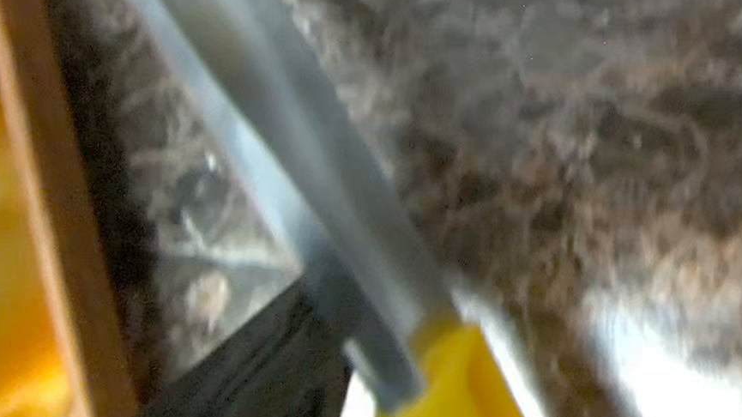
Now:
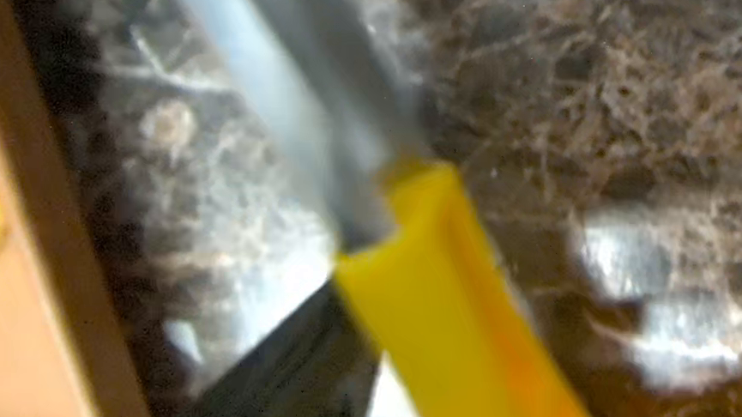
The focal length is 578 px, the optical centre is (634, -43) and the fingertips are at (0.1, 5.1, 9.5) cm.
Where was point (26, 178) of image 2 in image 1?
[90, 353]
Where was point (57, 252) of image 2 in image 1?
out of view
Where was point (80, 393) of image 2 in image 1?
out of view
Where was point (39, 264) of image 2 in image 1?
out of view
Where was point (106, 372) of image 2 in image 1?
out of view
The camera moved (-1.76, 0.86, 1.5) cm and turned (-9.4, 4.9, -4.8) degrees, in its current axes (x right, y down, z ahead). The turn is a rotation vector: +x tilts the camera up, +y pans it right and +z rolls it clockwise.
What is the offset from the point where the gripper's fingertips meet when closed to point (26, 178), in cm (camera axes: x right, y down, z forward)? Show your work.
Match in image 1: (90, 353)
Lens distortion: small, but non-square pixels can throw off triangulation
Depth ≈ 7.9 cm
Right of the camera ≈ -8.4 cm
Down from the camera ≈ 2.8 cm
From the fingertips = (right, down, depth) − fingertips = (-8.4, 2.8, 7.9) − (0.1, 5.1, 9.5) = (-8.5, -2.3, -1.6) cm
Would closing now pinch that exact spot? no
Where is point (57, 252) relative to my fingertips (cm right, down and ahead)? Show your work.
Match in image 1: out of view, so can't triangulate
Depth ≈ 8.2 cm
Right of the camera ≈ -8.3 cm
Down from the camera ≈ 3.9 cm
From the fingertips = (right, down, depth) − fingertips = (-8.3, 3.9, 8.2) − (0.1, 5.1, 9.5) = (-8.4, -1.2, -1.3) cm
Would closing now pinch that exact spot? no
